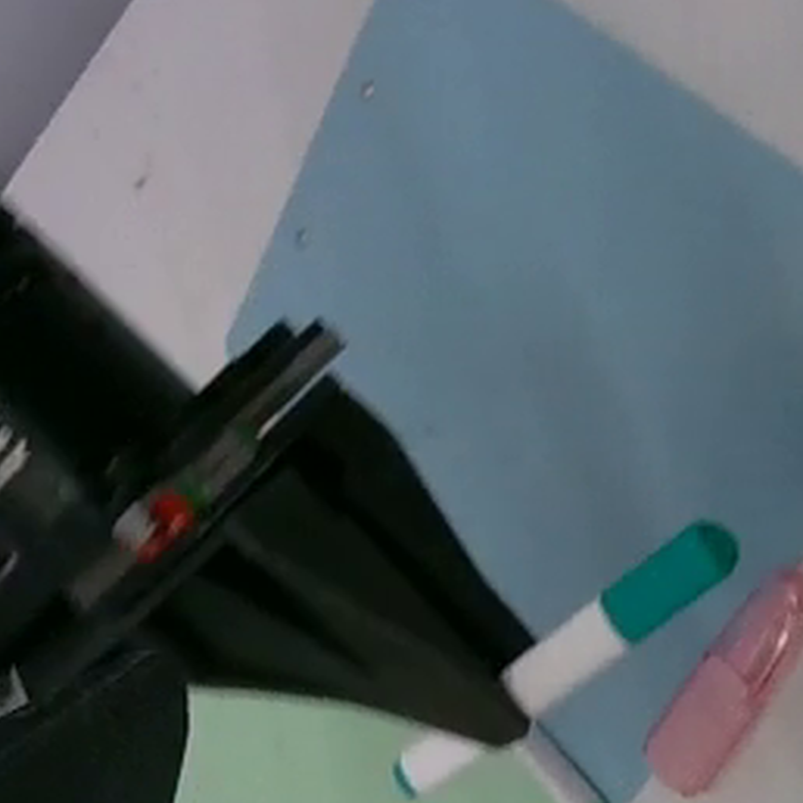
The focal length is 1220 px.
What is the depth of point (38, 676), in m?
0.26
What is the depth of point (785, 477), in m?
0.39
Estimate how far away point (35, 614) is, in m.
0.25
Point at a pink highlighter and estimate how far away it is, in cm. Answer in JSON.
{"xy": [729, 692], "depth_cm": 38.7}
